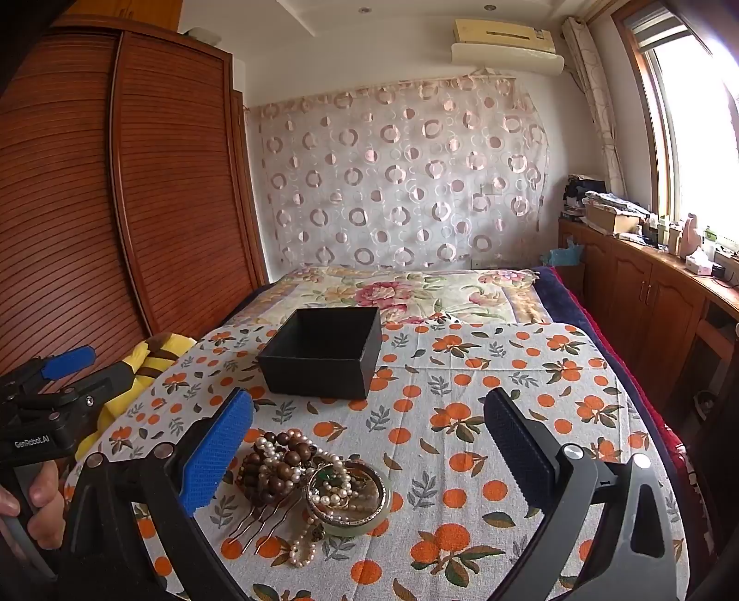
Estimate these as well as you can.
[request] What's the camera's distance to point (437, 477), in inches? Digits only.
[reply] 8.2
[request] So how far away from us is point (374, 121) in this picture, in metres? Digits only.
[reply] 1.786
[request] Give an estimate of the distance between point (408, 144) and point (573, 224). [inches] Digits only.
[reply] 53.1
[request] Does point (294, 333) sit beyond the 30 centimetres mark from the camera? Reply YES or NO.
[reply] YES
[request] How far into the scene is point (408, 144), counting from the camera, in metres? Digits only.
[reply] 1.824
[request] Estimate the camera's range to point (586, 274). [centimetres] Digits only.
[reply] 146.6
